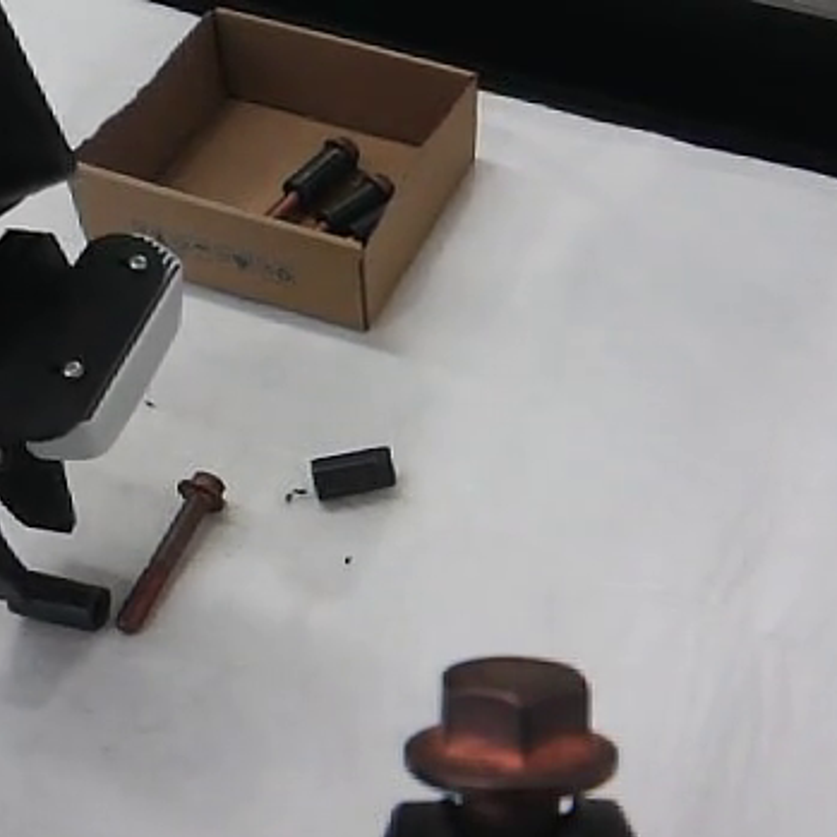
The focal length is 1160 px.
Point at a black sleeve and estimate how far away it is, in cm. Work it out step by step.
Pixel: (351, 471)
Endpoints: (312, 481), (392, 466)
Apparent span = sqrt((392 - 312)^2 + (481 - 466)^2) = 81 px
Real span: about 3.5 cm
Distance = focal length * real span / apparent span = 1160 * 3.5 / 81 = 50.1 cm
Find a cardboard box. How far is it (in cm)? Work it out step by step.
Pixel: (238, 253)
Endpoints: (112, 115), (443, 211)
Apparent span = sqrt((443 - 112)^2 + (211 - 115)^2) = 345 px
Real span: about 16.9 cm
Distance = focal length * real span / apparent span = 1160 * 16.9 / 345 = 56.8 cm
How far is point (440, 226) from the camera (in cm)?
61.3
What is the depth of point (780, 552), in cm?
49.9
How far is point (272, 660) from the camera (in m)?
0.461
